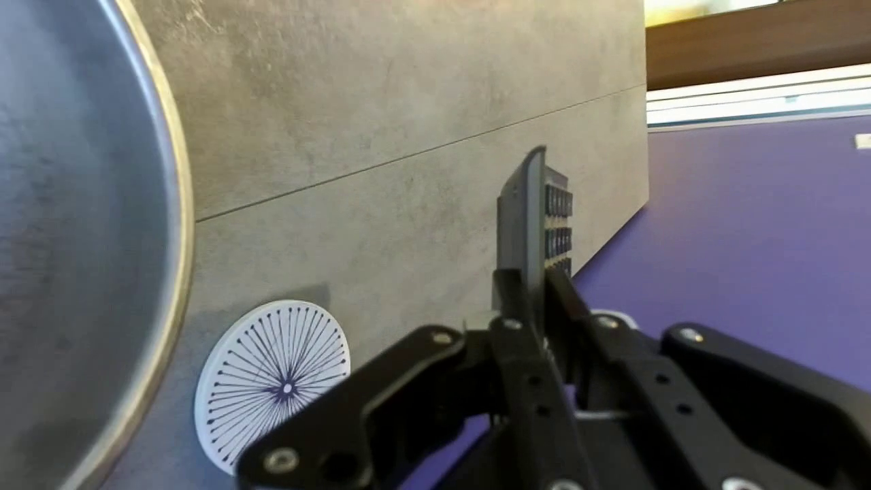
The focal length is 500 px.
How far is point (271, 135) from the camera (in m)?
0.283
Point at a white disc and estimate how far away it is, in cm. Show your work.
Pixel: (280, 359)
Endpoints: (196, 431), (330, 315)
Apparent span = √((330 − 196)² + (431 − 315)²) = 177 px
Physical span ≈ 9.6 cm
Depth = focal length × physical span ÷ apparent span = 500 × 9.6 ÷ 177 = 27.1 cm
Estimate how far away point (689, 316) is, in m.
0.631
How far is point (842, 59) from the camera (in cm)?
197.2
